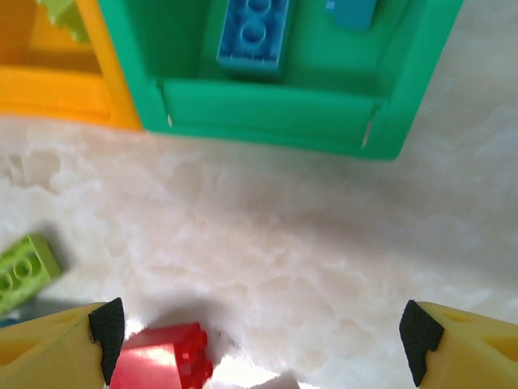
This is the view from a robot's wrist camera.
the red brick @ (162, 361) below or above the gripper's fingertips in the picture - below
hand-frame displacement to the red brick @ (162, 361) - left: 0.046 m / down: 0.062 m / forward: 0.033 m
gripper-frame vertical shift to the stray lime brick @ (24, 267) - down: 0.050 m
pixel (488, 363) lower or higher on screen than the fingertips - lower
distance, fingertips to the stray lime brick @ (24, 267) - 0.176 m
